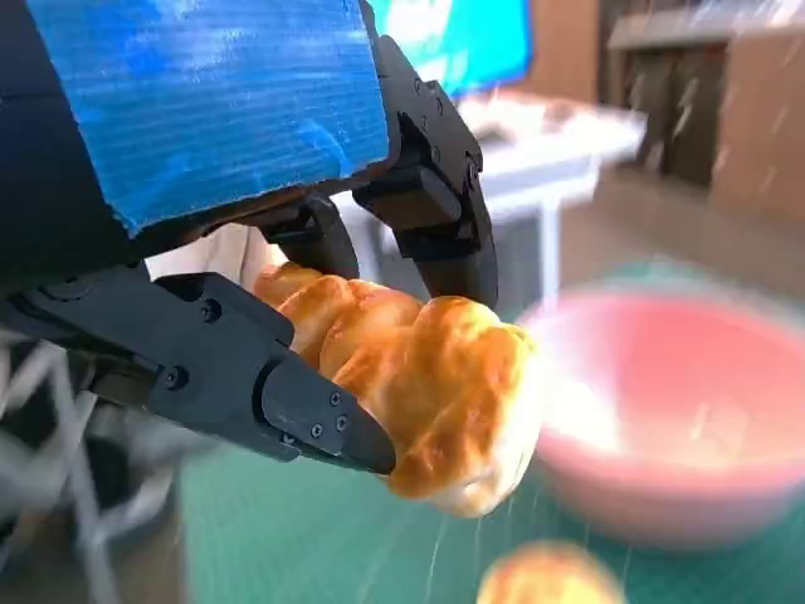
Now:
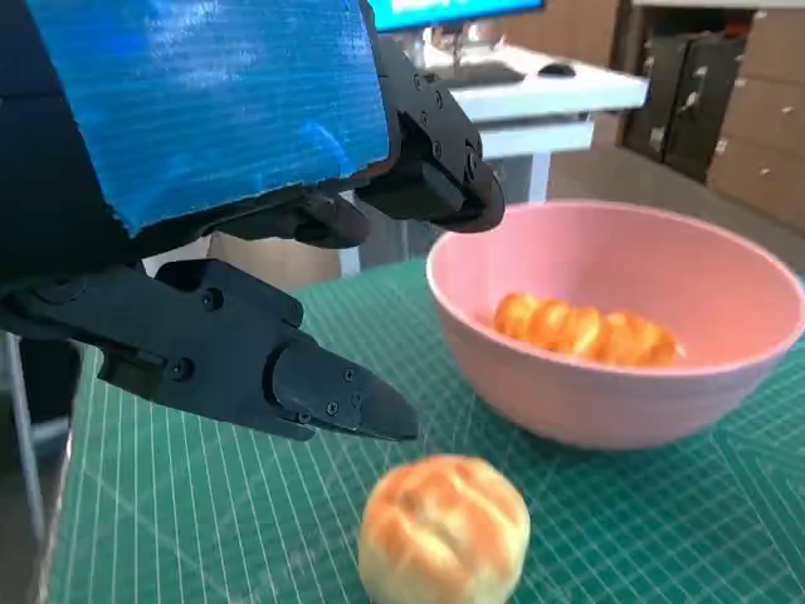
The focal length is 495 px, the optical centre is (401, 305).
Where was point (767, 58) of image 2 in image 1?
[750, 78]
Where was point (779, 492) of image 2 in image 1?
out of view
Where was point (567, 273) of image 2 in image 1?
[605, 369]
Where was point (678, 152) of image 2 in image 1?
[676, 173]
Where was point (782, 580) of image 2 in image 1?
out of view
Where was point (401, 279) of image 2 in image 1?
hidden
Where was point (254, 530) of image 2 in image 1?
out of view
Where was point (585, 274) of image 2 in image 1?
[621, 368]
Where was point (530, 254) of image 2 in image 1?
[569, 356]
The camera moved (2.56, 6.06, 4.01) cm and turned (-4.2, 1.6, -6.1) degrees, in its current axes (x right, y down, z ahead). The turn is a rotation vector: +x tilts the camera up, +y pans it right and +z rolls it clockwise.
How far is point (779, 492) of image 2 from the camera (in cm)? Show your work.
Same point in image 1: out of view, so can't triangulate
Estimated depth ≈ 26.3 cm
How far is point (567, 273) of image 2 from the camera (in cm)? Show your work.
Same point in image 1: (605, 369)
Lens distortion: small
Corrected for the turn = (605, 369) rotated by (4.2, -1.6, 6.1) degrees = (582, 352)
Shift in y = 352 - 273 = 79 px
Pixels from centre = 352 - 305 = 47 px
Depth = (focal length × move down - pixels from centre × move ahead) / shift = (495 × 6.06 - 47 × 4.01) / 79 = (2999.7 - 188.47) / 79 = 2811.23 / 79 = 35.6 cm
